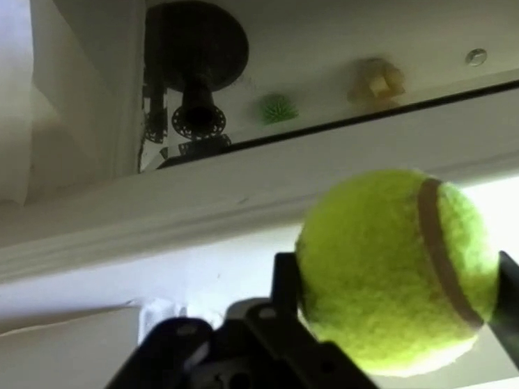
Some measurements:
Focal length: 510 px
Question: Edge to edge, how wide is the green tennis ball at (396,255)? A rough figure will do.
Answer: 6 cm

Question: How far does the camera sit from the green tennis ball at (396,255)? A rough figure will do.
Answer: 14 cm

